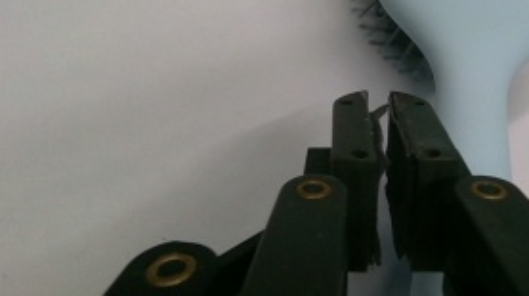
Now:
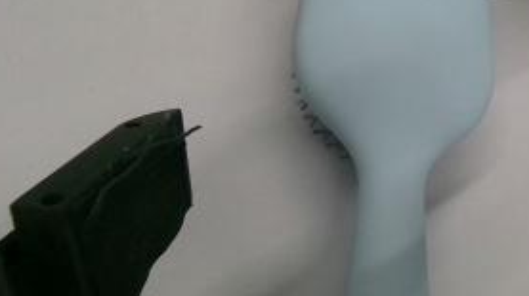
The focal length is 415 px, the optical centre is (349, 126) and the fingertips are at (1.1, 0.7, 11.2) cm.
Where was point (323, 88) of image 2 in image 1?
out of view
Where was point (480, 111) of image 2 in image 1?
out of view
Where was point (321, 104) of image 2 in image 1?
[399, 3]
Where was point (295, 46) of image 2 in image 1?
out of view
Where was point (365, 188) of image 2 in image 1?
[447, 92]
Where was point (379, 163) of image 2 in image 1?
[462, 67]
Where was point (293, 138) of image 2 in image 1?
[349, 49]
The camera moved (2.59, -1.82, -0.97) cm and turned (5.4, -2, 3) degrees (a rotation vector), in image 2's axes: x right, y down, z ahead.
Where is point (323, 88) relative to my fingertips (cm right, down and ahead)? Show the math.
Same point in image 1: out of view, so can't triangulate
Estimated depth: about 13.1 cm
Right of the camera = (x - centre x) * depth / focal length = (323 - 349) * 13.1 / 415 = -0.8 cm
Down from the camera = (y - centre y) * depth / focal length = (88 - 126) * 13.1 / 415 = -1.2 cm
From the fingertips = (right, down, depth) - fingertips = (-0.8, -1.2, 13.1) - (1.1, 0.7, 11.2) = (-1.9, -1.9, 1.9) cm
Between the fingers? no
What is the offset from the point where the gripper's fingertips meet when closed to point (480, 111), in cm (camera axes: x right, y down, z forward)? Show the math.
Same point in image 1: out of view, so can't triangulate
Estimated depth: about 13.7 cm
Right of the camera = (x - centre x) * depth / focal length = (480 - 349) * 13.7 / 415 = 4.3 cm
Down from the camera = (y - centre y) * depth / focal length = (111 - 126) * 13.7 / 415 = -0.5 cm
From the fingertips = (right, down, depth) - fingertips = (4.3, -0.5, 13.7) - (1.1, 0.7, 11.2) = (3.2, -1.2, 2.5) cm
Between the fingers? no
